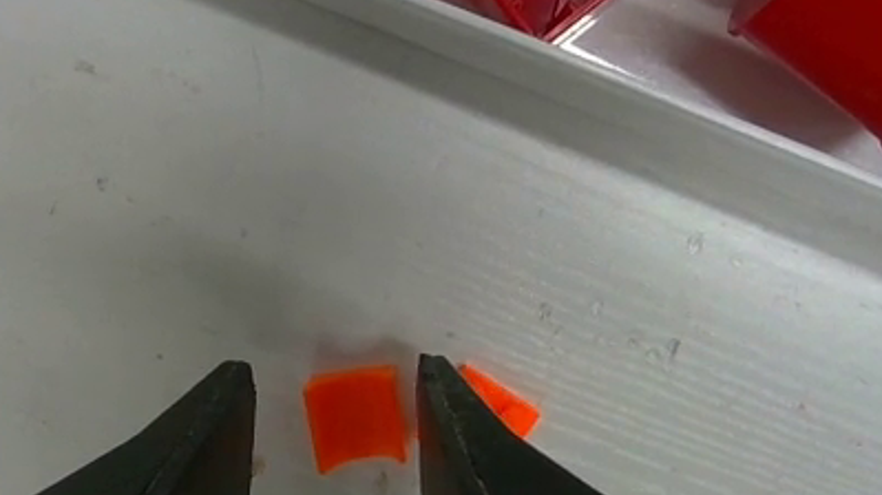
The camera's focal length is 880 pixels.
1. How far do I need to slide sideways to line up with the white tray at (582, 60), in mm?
right by 34 mm
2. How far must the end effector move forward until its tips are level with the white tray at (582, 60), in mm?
~13 mm
